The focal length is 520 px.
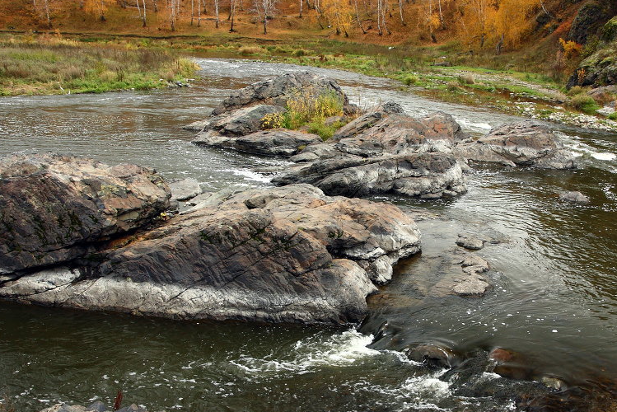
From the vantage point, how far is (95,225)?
41.1ft

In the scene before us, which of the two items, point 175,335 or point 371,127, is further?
point 371,127

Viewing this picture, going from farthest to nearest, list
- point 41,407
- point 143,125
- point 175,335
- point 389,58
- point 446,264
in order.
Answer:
point 389,58, point 143,125, point 446,264, point 175,335, point 41,407

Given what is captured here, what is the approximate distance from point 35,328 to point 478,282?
10.1 metres

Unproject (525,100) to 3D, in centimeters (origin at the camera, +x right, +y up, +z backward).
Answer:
(1955, 947, -4535)

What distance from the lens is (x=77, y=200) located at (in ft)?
41.4

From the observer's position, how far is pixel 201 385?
917cm

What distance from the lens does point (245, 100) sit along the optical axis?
1226 inches

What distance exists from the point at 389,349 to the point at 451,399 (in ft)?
6.40

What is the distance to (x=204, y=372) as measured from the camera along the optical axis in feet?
31.4

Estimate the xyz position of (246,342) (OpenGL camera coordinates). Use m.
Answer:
(-1.26, -2.85, -10.72)

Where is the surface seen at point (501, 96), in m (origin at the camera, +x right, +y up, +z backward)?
(17.61, 9.91, -46.28)

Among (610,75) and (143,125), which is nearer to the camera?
(143,125)

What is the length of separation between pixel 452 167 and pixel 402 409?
1484 cm

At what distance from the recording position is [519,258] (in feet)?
47.5

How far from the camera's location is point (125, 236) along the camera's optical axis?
13211mm

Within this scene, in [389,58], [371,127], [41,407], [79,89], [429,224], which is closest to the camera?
[41,407]

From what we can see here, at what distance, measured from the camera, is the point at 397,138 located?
2315cm

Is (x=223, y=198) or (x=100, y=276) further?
(x=223, y=198)

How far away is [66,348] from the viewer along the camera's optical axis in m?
10.3

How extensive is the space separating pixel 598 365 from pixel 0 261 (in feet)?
43.0

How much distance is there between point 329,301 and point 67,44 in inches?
2474

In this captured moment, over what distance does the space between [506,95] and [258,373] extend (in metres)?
44.6
